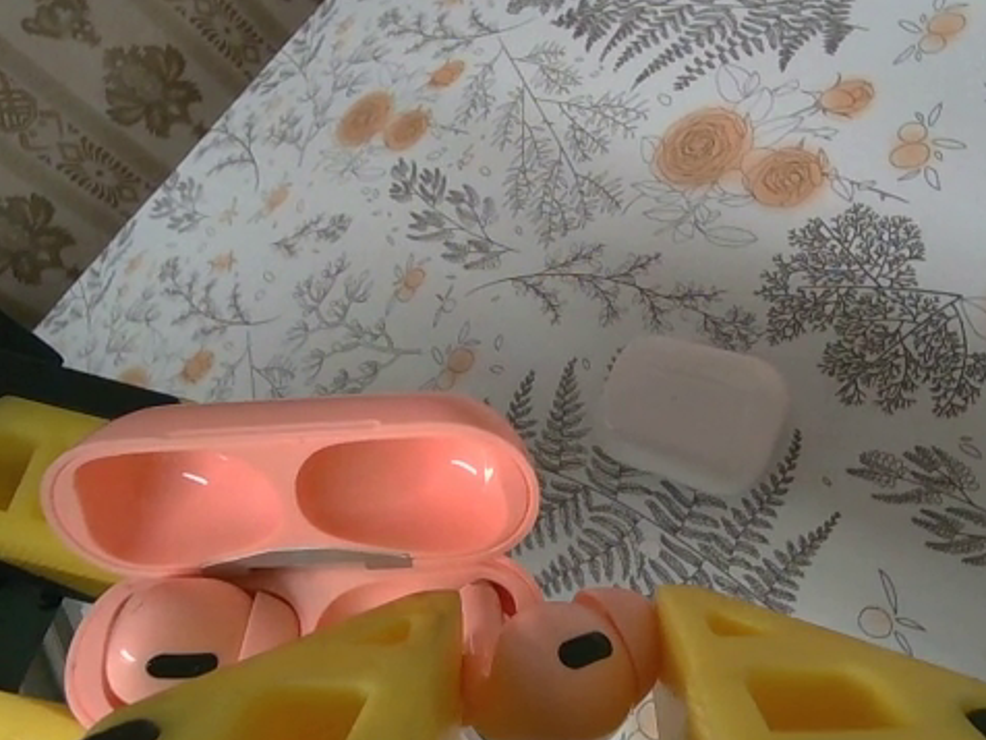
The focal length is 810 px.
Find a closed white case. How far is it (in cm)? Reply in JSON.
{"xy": [699, 413], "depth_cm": 24.4}
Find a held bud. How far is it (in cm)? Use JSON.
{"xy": [539, 676], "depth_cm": 8.3}
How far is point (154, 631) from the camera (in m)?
0.093
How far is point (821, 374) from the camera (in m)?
0.255
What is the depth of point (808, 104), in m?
0.311
